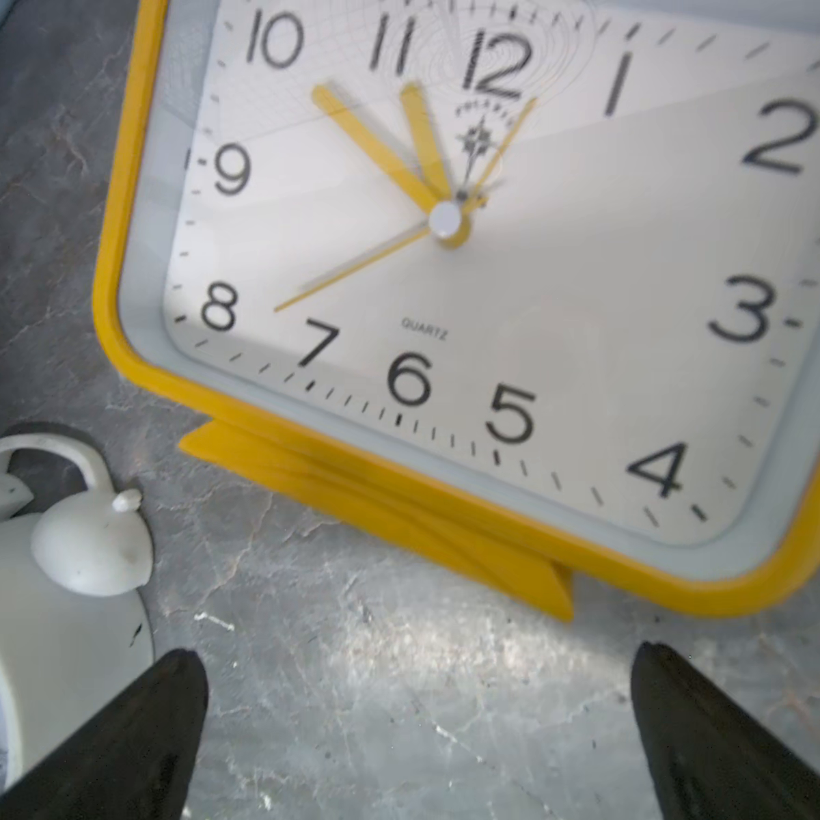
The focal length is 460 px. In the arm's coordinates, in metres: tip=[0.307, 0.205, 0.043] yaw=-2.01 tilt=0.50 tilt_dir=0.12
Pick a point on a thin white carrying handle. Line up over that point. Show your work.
Thin white carrying handle: at (51, 442)
Spot straight below the gripper: (455, 599)
Error right in the image ≈ -0.138 m
Error up in the image ≈ 0.037 m
Image right, in the arm's axes = (cos(yaw), sin(yaw)) = (cos(-2.01), sin(-2.01)) = (-0.425, -0.905)
Image up, in the arm's axes = (-sin(yaw), cos(yaw)) = (0.905, -0.425)
Move = error right × image right + error up × image up = -0.138 × (-0.425, -0.905) + 0.037 × (0.905, -0.425) = (0.092, 0.109) m
Target = tip + move = (0.307, 0.205) + (0.092, 0.109) = (0.399, 0.314) m
Distance to move = √(0.092² + 0.109²) = 0.143 m
Lined up to begin with (within 0.02 m)? 0.143 ≥ 0.02, so no
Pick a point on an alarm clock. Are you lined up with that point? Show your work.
Alarm clock: at (529, 263)
Spot straight below the gripper: (455, 599)
Error right in the image ≈ 0.019 m
Error up in the image ≈ 0.082 m
Image right, in the arm's axes = (cos(yaw), sin(yaw)) = (cos(-2.01), sin(-2.01)) = (-0.425, -0.905)
Image up, in the arm's axes = (-sin(yaw), cos(yaw)) = (0.905, -0.425)
Move = error right × image right + error up × image up = 0.019 × (-0.425, -0.905) + 0.082 × (0.905, -0.425) = (0.066, -0.052) m
Target = tip + move = (0.307, 0.205) + (0.066, -0.052) = (0.373, 0.153) m
Distance to move = √(0.066² + (-0.052)²) = 0.084 m
Lined up (within 0.02 m)? 0.084 ≥ 0.02, so no
